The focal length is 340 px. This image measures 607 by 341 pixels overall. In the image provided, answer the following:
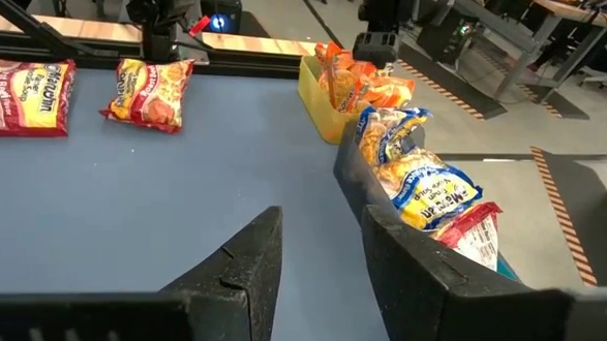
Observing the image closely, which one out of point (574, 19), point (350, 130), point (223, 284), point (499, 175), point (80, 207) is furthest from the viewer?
point (574, 19)

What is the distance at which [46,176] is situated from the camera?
375mm

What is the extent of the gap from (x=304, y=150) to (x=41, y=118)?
0.346m

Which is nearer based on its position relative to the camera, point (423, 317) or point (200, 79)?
point (423, 317)

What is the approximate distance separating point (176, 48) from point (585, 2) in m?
3.312

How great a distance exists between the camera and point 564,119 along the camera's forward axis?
3.019 meters

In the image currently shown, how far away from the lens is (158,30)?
541 millimetres

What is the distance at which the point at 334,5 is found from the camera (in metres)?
3.787

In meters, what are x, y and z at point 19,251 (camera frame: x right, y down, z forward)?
(-0.268, 0.076, 0.311)

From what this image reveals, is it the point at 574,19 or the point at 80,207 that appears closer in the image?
the point at 80,207

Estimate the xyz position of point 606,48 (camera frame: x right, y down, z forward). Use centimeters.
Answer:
(312.6, -126.5, 347.9)

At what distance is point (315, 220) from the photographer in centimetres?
43.3

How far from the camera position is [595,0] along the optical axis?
102.20 inches

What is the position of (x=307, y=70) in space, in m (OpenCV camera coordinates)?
(0.007, -0.174, 0.586)

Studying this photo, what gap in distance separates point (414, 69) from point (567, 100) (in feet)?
5.609

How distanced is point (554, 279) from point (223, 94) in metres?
1.813

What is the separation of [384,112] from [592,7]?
3208 millimetres

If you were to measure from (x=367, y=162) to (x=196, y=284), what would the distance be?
1.257 ft

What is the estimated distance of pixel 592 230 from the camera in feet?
6.414

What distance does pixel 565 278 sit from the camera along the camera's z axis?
1638 mm

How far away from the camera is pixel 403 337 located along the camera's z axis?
8.0 cm

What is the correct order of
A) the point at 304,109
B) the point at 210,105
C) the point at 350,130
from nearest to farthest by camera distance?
1. the point at 350,130
2. the point at 210,105
3. the point at 304,109

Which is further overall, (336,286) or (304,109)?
(304,109)
